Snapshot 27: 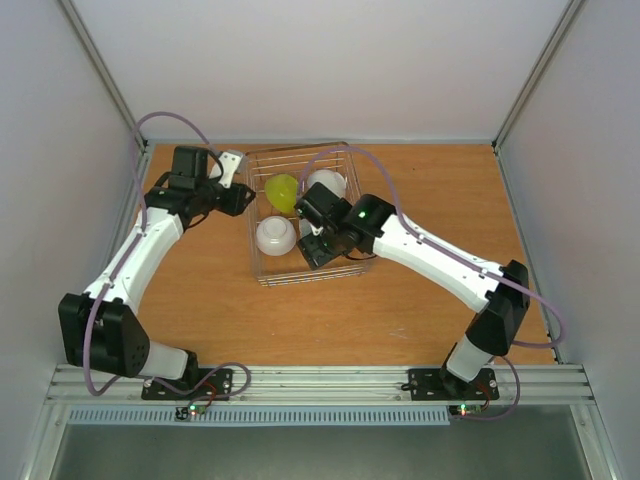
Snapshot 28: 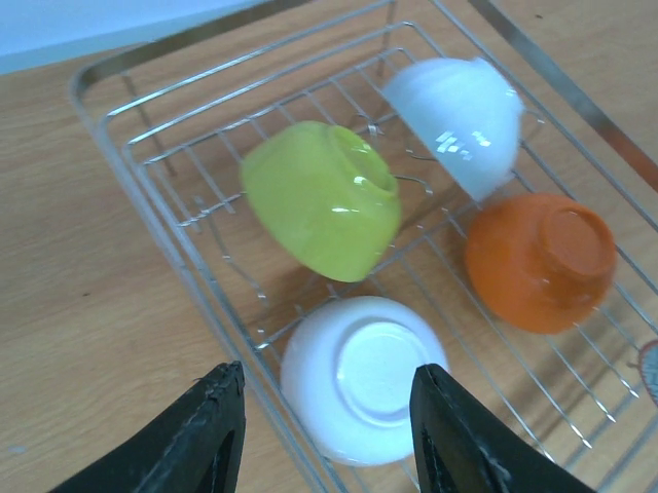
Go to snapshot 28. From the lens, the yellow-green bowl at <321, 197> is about 0.224 m away.
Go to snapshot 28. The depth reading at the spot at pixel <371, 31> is 0.441 m.
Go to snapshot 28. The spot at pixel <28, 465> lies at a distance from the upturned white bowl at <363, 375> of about 0.225 m.
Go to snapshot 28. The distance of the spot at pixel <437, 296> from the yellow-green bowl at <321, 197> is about 0.168 m.
